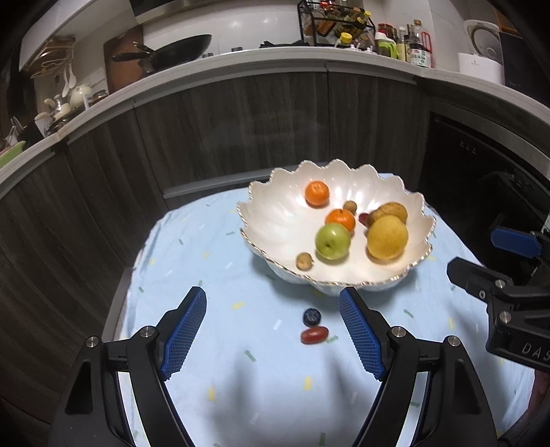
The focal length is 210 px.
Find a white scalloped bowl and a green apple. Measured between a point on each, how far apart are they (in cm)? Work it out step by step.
White scalloped bowl: at (281, 225), depth ≈ 34.5 cm
Green apple: at (333, 239), depth ≈ 25.5 cm
Gap across the image ≈ 6.4 cm
Depth gap = 34.5 − 25.5 = 9.0 cm
Distance = √(gap across the image² + depth gap²) = √(6.4² + 9.0²) = 11.0 cm
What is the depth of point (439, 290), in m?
0.214
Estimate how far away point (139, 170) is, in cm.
59.1
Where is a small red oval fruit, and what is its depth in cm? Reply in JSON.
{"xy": [312, 336], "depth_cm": 19.9}
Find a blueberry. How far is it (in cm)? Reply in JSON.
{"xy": [312, 315], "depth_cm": 21.8}
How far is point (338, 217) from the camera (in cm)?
29.5
